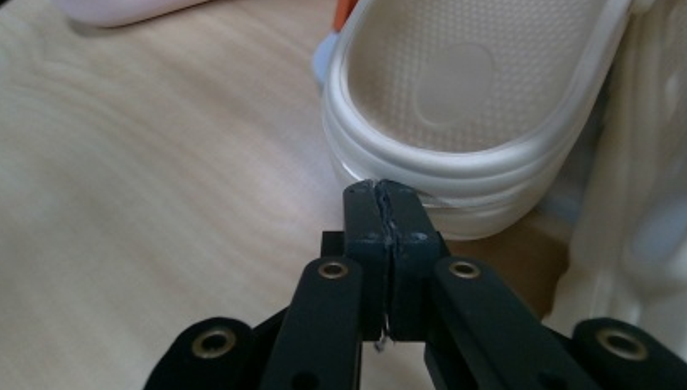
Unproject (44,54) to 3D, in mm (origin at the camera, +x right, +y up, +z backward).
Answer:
(-203, 95, -249)

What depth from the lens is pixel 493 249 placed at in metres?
0.14

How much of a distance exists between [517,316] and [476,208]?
0.05 m

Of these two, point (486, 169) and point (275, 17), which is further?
point (275, 17)

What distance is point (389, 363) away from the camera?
5.18 inches

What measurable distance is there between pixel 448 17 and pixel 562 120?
0.217ft

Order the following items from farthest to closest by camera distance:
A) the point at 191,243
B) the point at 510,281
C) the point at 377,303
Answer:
the point at 191,243
the point at 510,281
the point at 377,303

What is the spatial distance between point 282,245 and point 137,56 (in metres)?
0.17

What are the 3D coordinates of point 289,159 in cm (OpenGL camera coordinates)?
(-2.6, 1.7, -17.7)

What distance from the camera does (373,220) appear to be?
0.09 metres

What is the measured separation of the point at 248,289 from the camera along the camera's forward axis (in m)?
0.15

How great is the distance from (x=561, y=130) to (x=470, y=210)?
0.03 meters

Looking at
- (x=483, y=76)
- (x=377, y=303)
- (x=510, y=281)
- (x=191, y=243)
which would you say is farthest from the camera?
(x=191, y=243)

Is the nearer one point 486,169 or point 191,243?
point 486,169

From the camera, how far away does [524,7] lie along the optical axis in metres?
0.12

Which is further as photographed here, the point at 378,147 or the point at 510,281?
the point at 510,281

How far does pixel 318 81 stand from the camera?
0.19 meters

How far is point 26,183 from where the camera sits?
20.1 centimetres

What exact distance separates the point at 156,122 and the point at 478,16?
6.73 inches

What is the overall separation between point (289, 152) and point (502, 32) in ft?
0.34

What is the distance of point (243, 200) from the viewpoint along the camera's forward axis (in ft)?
0.56

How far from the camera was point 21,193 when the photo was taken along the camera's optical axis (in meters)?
0.20

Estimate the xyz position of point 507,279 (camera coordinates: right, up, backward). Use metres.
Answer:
(0.061, -0.032, -0.137)
